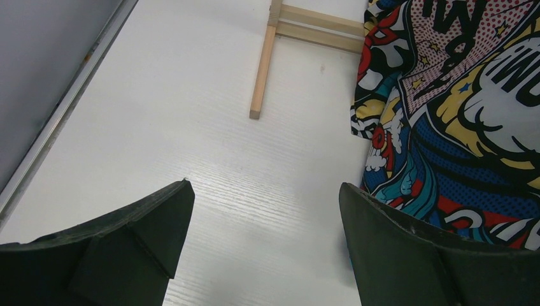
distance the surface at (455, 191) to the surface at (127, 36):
39 centimetres.
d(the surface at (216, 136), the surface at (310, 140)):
12 centimetres.
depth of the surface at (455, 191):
20 centimetres.
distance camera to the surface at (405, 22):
25 centimetres.
